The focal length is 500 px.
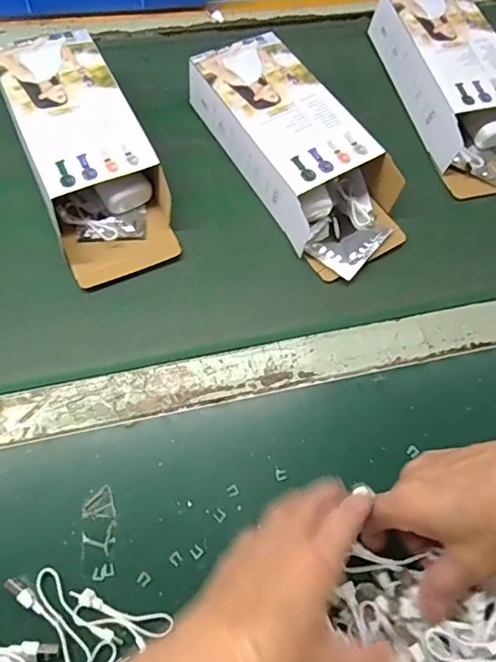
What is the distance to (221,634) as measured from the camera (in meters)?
0.222

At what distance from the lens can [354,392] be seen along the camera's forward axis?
0.405m

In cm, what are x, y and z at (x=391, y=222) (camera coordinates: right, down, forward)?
(13.5, -10.2, 47.2)

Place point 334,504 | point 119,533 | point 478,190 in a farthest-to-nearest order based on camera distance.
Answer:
point 478,190, point 119,533, point 334,504

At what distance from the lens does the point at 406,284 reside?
454 mm

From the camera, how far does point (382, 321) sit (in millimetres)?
436

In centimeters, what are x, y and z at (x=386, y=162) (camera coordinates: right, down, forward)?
(12.6, -15.3, 45.4)

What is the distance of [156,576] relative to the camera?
337 mm

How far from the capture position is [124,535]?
13.61 inches

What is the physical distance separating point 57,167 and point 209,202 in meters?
0.138

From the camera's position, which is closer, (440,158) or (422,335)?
(422,335)

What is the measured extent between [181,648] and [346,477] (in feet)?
0.610

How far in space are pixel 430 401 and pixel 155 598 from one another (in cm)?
25.1

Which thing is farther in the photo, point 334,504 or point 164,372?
point 164,372

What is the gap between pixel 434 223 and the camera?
48.5 centimetres

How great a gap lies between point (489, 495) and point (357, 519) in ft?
0.244

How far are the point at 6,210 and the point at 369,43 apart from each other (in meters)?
0.452

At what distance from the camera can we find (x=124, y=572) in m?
0.335

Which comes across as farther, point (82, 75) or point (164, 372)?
point (82, 75)

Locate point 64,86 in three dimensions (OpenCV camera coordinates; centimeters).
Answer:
(-16.9, -22.5, 46.2)

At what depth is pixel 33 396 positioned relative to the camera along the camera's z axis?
38.8cm

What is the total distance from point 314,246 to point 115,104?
0.223 metres

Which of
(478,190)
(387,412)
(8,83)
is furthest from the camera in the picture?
(478,190)
